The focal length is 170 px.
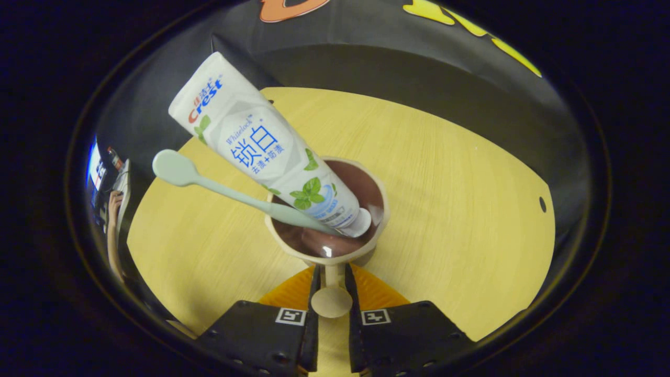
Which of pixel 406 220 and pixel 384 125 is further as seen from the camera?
pixel 384 125

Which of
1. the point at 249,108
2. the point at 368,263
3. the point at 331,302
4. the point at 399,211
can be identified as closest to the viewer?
the point at 249,108

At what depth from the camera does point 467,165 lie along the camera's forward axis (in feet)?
0.905

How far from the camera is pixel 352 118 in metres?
0.357

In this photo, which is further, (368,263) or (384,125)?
(384,125)

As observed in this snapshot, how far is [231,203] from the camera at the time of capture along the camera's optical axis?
0.253 m

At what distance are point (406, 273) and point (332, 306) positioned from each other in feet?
0.509

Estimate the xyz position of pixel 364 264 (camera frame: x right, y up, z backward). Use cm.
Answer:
(3.6, -10.5, -19.9)

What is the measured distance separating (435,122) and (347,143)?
0.853 feet

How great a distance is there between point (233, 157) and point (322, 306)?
100 millimetres

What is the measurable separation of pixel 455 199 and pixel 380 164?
15.3 cm

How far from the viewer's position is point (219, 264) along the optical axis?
197mm

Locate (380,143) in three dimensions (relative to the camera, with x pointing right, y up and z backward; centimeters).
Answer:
(8.5, 11.2, -31.3)

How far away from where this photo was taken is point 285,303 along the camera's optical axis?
0.245 ft

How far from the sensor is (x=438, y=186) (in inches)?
10.01

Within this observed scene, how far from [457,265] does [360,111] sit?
0.418m

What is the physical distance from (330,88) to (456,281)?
22.16 inches

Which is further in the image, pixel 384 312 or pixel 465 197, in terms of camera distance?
pixel 465 197

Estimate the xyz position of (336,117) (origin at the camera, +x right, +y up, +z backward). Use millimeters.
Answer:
(-2, 205, -363)

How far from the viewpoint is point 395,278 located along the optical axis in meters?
0.184

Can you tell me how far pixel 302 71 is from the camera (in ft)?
1.083

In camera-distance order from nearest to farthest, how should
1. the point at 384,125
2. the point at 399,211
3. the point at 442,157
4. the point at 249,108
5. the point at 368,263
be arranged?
the point at 249,108 < the point at 368,263 < the point at 399,211 < the point at 442,157 < the point at 384,125

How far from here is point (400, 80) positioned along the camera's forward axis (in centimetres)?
27.7
